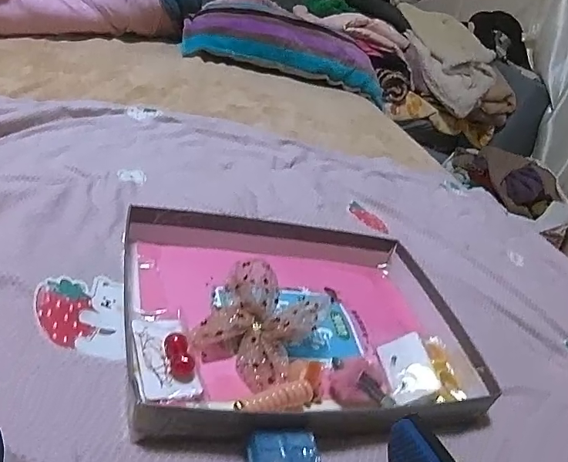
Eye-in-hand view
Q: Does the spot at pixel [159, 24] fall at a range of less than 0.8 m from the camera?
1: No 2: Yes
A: 1
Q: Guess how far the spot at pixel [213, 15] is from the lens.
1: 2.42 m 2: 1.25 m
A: 2
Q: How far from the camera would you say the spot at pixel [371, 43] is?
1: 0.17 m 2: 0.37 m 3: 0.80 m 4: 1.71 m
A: 4
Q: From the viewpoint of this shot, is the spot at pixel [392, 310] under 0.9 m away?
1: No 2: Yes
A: 2
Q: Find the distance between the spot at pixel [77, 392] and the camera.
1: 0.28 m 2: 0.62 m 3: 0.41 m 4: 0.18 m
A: 1
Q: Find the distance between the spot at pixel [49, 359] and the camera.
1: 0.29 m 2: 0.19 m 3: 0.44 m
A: 1
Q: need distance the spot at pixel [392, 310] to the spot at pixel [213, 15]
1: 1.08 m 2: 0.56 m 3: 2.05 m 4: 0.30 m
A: 1
